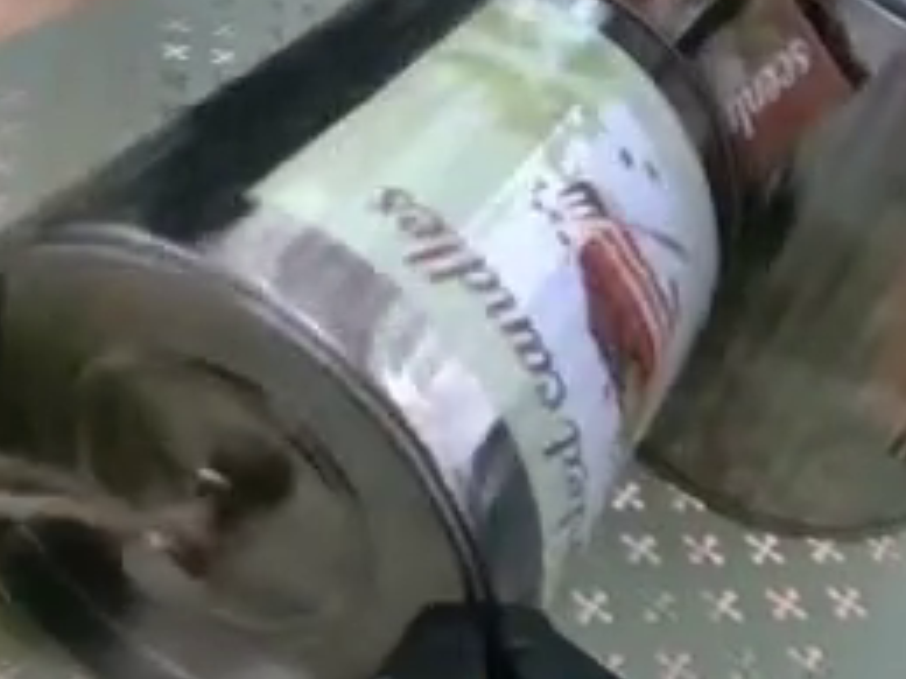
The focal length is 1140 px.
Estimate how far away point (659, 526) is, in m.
0.187
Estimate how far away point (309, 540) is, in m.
0.127
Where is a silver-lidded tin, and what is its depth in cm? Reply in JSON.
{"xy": [341, 320], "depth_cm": 10.7}
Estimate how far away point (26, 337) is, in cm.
12.6
